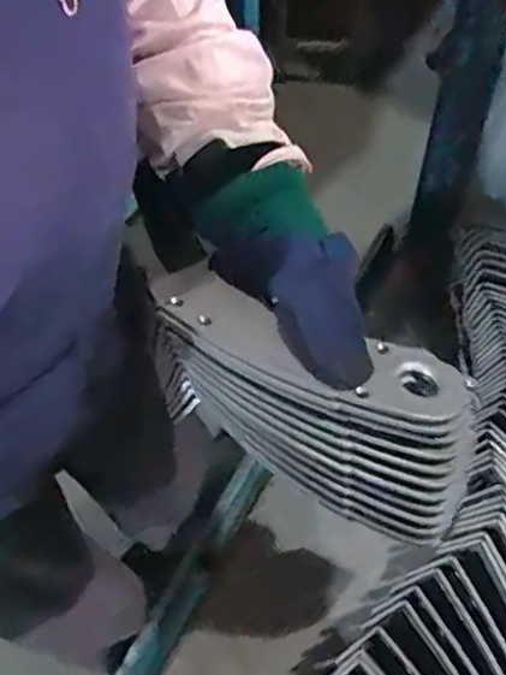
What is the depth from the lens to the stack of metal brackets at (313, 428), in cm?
40.4
